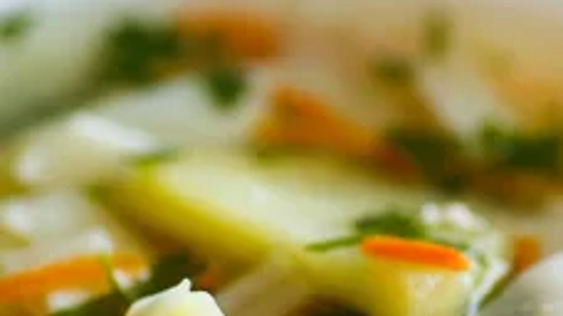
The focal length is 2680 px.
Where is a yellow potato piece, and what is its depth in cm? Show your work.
Location: (300, 220)
Edges: (132, 171), (472, 290)
Apparent size = √((472 − 132)² + (290 − 171)²) = 360 px
True size ≈ 4.1 cm
Depth = focal length × true size / apparent size = 2680 × 4.1 / 360 = 30.5 cm
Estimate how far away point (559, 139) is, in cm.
33.4
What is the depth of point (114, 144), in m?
0.320
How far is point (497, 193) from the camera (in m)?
0.324
